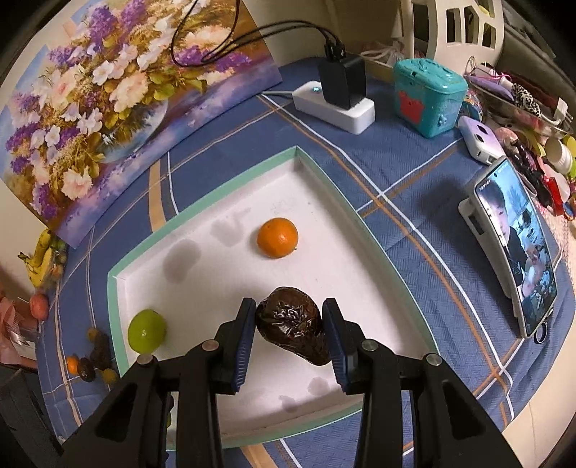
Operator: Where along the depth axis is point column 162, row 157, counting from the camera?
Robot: 33.2 cm
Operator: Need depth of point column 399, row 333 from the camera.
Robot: 14.8 cm
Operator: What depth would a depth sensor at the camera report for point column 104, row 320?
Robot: 23.3 cm
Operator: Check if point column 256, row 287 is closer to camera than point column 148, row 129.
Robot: yep
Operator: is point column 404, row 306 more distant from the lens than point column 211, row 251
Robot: nope
